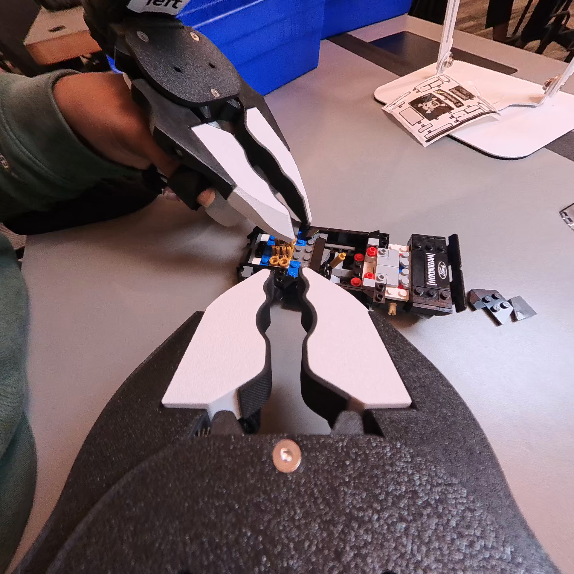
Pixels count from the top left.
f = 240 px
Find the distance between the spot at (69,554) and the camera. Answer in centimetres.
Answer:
Approx. 3.8 cm.
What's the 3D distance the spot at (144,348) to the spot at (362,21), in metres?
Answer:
Approx. 0.732 m.
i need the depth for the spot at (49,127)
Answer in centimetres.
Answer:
Approx. 18.0 cm.
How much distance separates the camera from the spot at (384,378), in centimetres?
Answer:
Approx. 6.9 cm.
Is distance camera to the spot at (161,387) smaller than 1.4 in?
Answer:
No.
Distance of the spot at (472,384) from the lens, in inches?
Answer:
Approx. 6.1 in.
